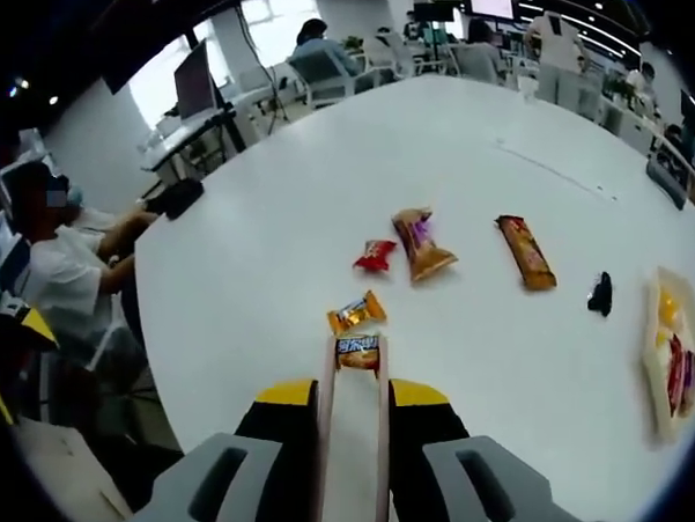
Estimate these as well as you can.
Of the spot at (x=228, y=317) and the spot at (x=541, y=383), is the latter farther from the camera?
no

am i right that the spot at (x=237, y=418) is further from camera than the spot at (x=474, y=220)
no

farther from camera: the spot at (x=509, y=184) or the spot at (x=312, y=138)?
the spot at (x=312, y=138)

